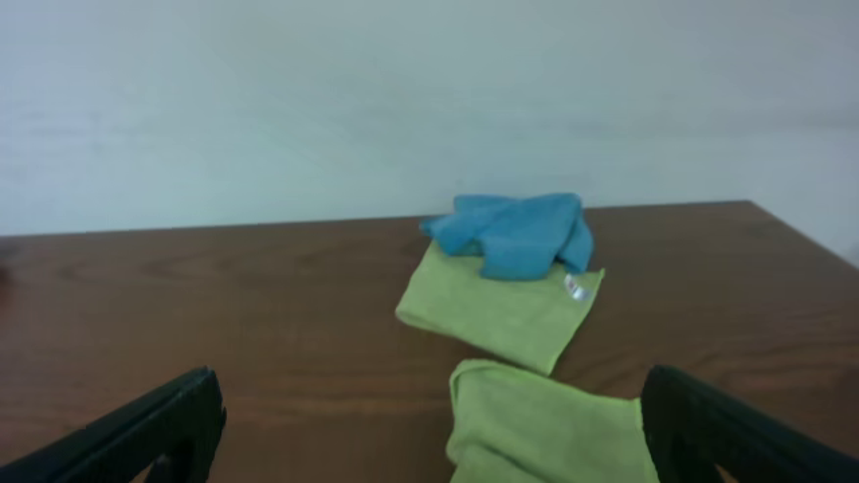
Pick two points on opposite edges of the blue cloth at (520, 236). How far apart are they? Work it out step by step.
Actual size ≈ 19.7 cm
Edge pixels: (434, 238), (591, 236)
Size in pixels = √((591 - 434)² + (238 - 236)²) = 157 px
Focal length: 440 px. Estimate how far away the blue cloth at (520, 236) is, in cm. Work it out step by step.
Distance = focal length · actual size / size in pixels = 440 · 19.7 / 157 = 55.2 cm
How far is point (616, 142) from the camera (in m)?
0.635
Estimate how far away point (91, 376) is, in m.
0.408
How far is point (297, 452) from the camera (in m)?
0.339
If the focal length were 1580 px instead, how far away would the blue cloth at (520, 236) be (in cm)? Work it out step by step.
Distance = focal length · actual size / size in pixels = 1580 · 19.7 / 157 = 198.3 cm
